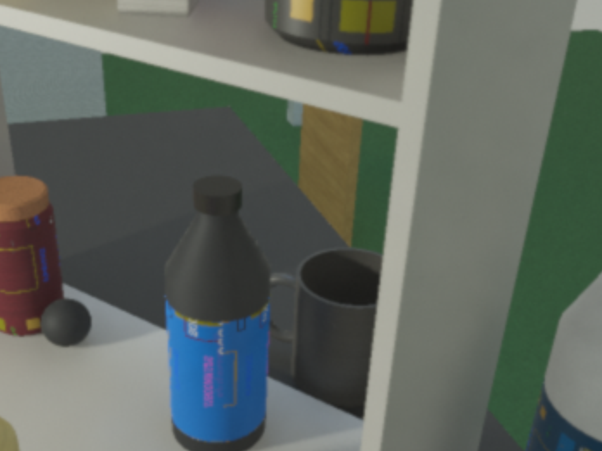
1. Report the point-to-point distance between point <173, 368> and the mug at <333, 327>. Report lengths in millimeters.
122 mm
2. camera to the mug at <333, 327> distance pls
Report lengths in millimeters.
554 mm
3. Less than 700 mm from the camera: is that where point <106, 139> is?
no
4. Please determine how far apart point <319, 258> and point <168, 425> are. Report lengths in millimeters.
175 mm
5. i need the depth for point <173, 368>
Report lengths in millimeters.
503 mm
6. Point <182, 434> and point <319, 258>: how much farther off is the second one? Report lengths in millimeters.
87 mm
